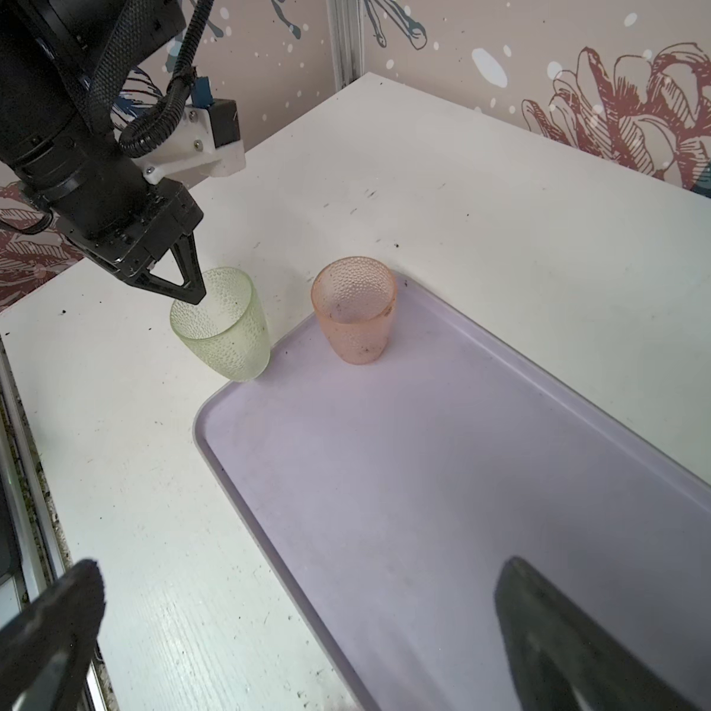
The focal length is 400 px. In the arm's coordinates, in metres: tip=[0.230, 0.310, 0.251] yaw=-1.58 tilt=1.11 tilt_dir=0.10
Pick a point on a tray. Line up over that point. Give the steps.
Tray: pixel (415, 467)
Going straight down, the gripper lands at: (364, 630)
Gap right in the picture: about 0.053 m
Gap up in the picture: about 0.105 m
Picture right, in the arm's axes = (cos(yaw), sin(yaw)) = (cos(-1.58), sin(-1.58)) = (-0.009, -1.000)
Picture up, in the arm's axes = (-sin(yaw), cos(yaw)) = (1.000, -0.009)
Move = gap right * picture right + gap up * picture up = 0.053 * (-0.009, -1.000) + 0.105 * (1.000, -0.009) = (0.105, -0.054) m
Target = tip + move = (0.230, 0.310) + (0.105, -0.054) = (0.335, 0.256) m
Length of the move = sqrt(0.105^2 + (-0.054)^2) = 0.118 m
Lined up before moving (within 0.02 m)? 0.118 >= 0.02, so no
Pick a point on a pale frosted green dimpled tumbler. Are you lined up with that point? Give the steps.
Pale frosted green dimpled tumbler: pixel (229, 342)
Going straight down, the gripper lands at: (364, 630)
Gap right in the picture: about -0.081 m
Gap up in the picture: about 0.171 m
Picture right, in the arm's axes = (cos(yaw), sin(yaw)) = (cos(-1.58), sin(-1.58)) = (-0.009, -1.000)
Picture up, in the arm's axes = (-sin(yaw), cos(yaw)) = (1.000, -0.009)
Move = gap right * picture right + gap up * picture up = -0.081 * (-0.009, -1.000) + 0.171 * (1.000, -0.009) = (0.172, 0.079) m
Target = tip + move = (0.230, 0.310) + (0.172, 0.079) = (0.402, 0.389) m
Length of the move = sqrt(0.172^2 + 0.079^2) = 0.189 m
Lined up (within 0.02 m)? 0.189 >= 0.02, so no
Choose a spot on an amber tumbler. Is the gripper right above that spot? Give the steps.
Amber tumbler: pixel (356, 285)
Going straight down, the gripper lands at: (364, 630)
Gap right in the picture: about 0.021 m
Gap up in the picture: about 0.255 m
Picture right, in the arm's axes = (cos(yaw), sin(yaw)) = (cos(-1.58), sin(-1.58)) = (-0.009, -1.000)
Picture up, in the arm's axes = (-sin(yaw), cos(yaw)) = (1.000, -0.009)
Move = gap right * picture right + gap up * picture up = 0.021 * (-0.009, -1.000) + 0.255 * (1.000, -0.009) = (0.255, -0.023) m
Target = tip + move = (0.230, 0.310) + (0.255, -0.023) = (0.485, 0.287) m
Length of the move = sqrt(0.255^2 + (-0.023)^2) = 0.256 m
Lined up (within 0.02 m)? 0.256 >= 0.02, so no
